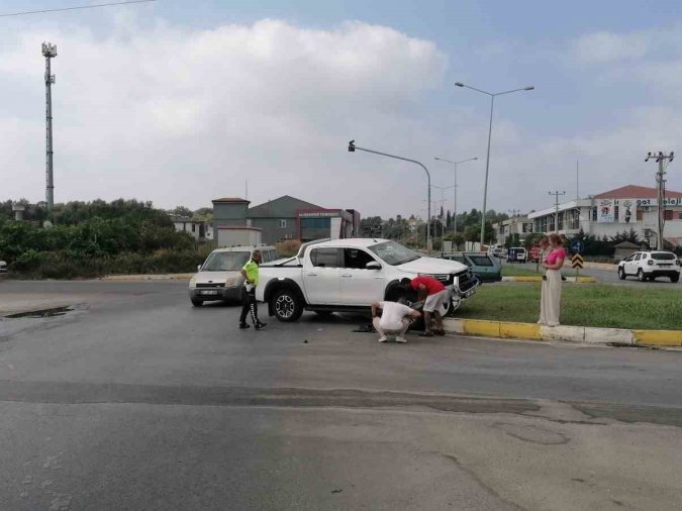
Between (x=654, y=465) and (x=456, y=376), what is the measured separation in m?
3.32

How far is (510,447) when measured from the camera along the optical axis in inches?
201

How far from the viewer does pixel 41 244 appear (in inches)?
1516

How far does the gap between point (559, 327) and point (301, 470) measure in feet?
24.6

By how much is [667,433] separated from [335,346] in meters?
5.64

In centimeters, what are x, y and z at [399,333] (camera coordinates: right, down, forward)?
(100, 135, 1082)

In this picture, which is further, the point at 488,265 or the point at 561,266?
the point at 488,265

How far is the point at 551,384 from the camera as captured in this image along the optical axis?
290 inches

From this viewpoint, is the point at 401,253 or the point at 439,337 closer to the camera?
the point at 439,337

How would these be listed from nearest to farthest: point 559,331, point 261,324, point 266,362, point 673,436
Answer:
point 673,436 → point 266,362 → point 559,331 → point 261,324

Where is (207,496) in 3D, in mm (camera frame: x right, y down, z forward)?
(-895, 1616, 4176)

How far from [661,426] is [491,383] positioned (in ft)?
6.92

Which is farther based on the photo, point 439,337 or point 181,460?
point 439,337

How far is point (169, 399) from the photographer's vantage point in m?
6.84

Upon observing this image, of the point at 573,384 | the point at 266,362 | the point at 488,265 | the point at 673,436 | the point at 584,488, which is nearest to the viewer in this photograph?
the point at 584,488

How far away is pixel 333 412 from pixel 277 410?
58 cm

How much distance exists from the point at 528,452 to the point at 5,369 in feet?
24.0

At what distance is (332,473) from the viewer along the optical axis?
4.59 meters

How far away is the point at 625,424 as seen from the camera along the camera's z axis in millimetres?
5718

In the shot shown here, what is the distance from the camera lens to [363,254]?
13.1 metres

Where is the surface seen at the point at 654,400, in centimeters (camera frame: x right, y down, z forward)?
(322, 149, 659)

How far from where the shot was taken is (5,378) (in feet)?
26.7

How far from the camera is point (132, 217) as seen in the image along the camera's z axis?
45.8 m
